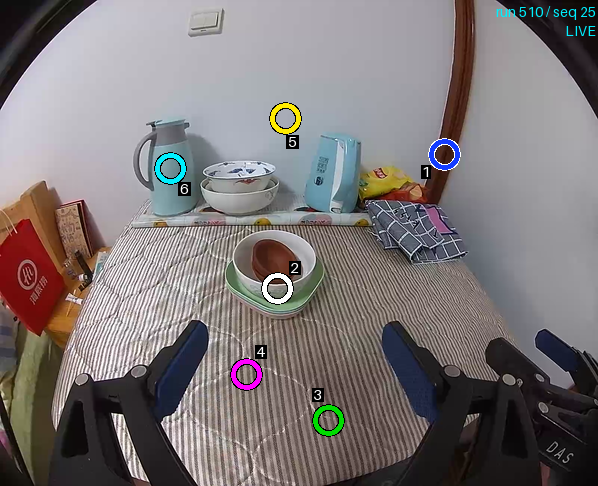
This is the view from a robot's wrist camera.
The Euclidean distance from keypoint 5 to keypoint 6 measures 33.0 cm.
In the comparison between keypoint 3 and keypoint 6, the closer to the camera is keypoint 3.
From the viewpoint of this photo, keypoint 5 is 54.1 cm away.
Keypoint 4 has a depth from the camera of 26.3 cm.
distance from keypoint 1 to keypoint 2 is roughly 76.5 cm
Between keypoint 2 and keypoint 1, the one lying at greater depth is keypoint 1.
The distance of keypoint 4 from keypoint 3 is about 11.8 cm.
